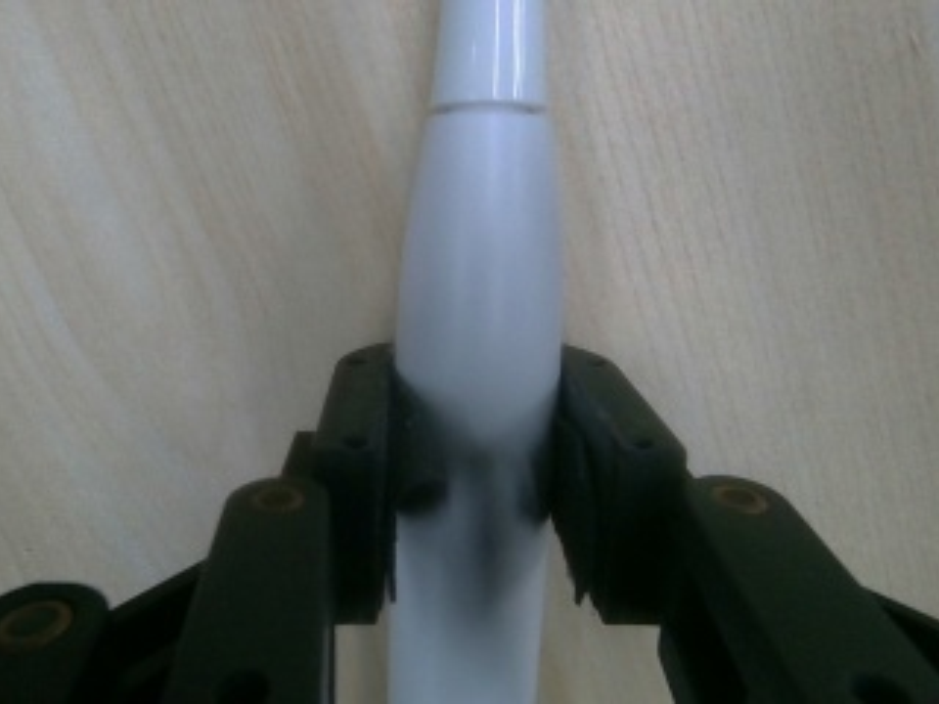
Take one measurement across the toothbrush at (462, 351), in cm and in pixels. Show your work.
Real span ~ 2.2 cm
Opposite edges: (396, 350), (558, 353)
Span in the image = sqrt((558 - 396)**2 + (353 - 350)**2) = 162 px
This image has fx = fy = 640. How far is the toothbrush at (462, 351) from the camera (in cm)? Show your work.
Depth = focal length * real span / span in the image = 640 * 2.2 / 162 = 8.7 cm
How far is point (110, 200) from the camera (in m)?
0.10
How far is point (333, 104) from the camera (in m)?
0.10
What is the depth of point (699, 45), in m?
0.10
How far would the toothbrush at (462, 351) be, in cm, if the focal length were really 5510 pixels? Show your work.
Depth = focal length * real span / span in the image = 5510 * 2.2 / 162 = 74.8 cm
